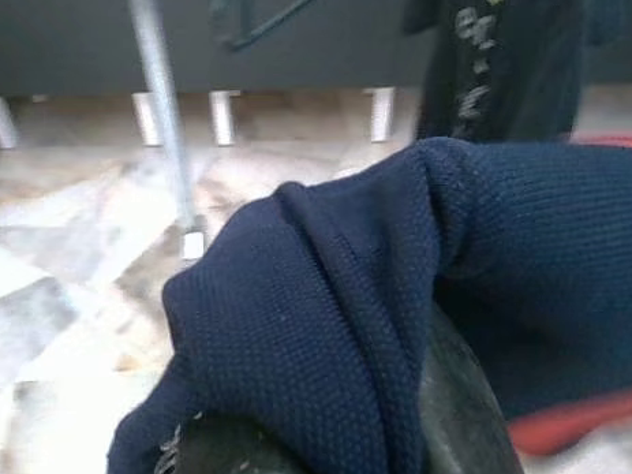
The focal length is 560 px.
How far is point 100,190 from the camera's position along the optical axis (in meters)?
1.280

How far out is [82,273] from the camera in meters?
1.094

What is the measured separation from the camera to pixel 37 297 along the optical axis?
1.048m

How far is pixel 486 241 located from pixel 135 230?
1192 millimetres

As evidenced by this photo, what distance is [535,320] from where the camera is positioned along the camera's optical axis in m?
0.081

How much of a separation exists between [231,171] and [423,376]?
1.306 meters

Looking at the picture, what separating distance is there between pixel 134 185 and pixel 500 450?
1317mm

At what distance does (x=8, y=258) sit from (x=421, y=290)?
123.8 centimetres

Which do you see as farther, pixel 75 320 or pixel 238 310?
pixel 75 320

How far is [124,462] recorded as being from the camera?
83 mm

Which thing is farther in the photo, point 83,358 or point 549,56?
point 83,358

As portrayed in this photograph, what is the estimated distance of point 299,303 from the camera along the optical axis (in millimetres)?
63

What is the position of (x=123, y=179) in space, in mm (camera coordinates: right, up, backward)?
(-468, 139, -1312)

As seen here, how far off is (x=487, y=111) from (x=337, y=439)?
552 millimetres

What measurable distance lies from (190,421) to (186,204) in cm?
66.4

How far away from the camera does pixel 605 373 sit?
0.282 ft

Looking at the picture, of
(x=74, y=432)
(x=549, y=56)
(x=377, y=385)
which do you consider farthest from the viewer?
(x=74, y=432)

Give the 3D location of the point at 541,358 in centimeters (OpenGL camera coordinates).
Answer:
(3.4, -1.8, -8.7)

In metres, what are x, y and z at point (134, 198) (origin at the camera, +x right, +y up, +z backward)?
(-0.424, 0.088, -1.263)

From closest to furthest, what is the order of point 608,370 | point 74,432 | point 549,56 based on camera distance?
point 608,370, point 549,56, point 74,432

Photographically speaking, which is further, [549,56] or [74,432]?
[74,432]

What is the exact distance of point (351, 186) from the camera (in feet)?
0.256

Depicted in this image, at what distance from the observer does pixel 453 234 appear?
7.0cm
